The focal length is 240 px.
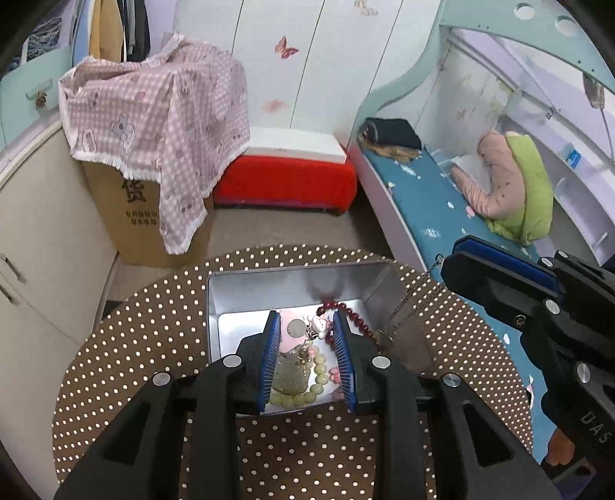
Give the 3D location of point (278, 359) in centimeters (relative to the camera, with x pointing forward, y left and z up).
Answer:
(18.1, 2.4, -8.2)

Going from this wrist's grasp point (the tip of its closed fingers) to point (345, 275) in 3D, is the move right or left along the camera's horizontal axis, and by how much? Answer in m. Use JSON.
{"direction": "right", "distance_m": 0.030}

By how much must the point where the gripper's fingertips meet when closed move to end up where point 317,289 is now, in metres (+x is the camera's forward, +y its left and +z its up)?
(0.068, -0.008, 0.008)

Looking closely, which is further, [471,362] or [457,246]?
[471,362]

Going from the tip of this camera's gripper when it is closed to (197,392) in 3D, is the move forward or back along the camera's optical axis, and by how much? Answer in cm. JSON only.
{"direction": "back", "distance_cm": 7.0}

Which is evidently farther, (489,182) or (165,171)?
(489,182)

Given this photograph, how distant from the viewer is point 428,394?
0.064m

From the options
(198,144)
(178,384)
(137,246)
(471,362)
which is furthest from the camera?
(137,246)

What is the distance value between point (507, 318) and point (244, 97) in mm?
1291

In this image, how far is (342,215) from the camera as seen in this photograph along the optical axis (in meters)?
1.466

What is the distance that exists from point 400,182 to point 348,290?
1001 mm

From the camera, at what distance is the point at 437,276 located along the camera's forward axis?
708 mm

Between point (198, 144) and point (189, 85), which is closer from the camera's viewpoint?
point (189, 85)

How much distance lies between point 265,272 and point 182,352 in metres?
0.107

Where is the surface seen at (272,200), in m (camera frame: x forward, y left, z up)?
(1.267, 0.197, 0.315)

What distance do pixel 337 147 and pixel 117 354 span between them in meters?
1.324

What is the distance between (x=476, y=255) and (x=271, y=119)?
4.698ft

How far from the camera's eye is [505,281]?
2.61 inches

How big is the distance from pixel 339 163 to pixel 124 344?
1.219 metres

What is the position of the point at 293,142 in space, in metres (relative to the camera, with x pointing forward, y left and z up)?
(1.160, 0.078, 0.615)

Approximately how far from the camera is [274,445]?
0.141 m

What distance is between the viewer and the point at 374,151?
118.7 centimetres

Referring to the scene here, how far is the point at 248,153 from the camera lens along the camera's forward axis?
1.071 m

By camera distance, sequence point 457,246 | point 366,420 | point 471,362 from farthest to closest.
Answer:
point 471,362, point 366,420, point 457,246

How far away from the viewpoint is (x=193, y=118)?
0.557 metres

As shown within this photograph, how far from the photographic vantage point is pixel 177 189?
0.578 meters

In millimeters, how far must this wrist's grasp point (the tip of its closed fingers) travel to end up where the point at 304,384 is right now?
77
